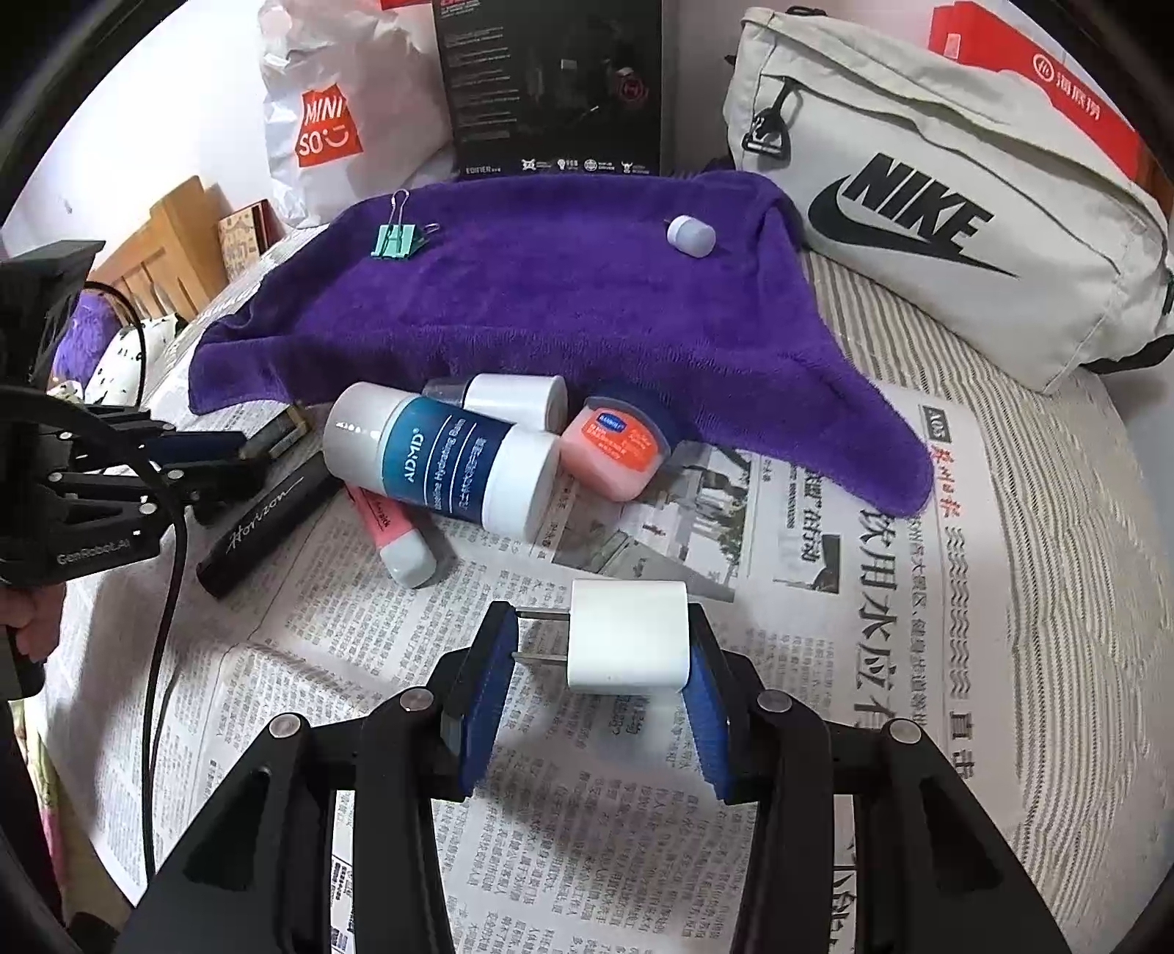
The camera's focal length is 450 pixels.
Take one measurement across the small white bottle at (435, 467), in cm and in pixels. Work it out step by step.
Actual size ≈ 3.2 cm
Opposite edges: (424, 506), (454, 406)
Size in pixels = √((454 − 424)² + (506 − 406)²) = 104 px
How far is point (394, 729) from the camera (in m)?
0.064
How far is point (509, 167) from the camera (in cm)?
35.4
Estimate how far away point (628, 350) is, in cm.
14.6
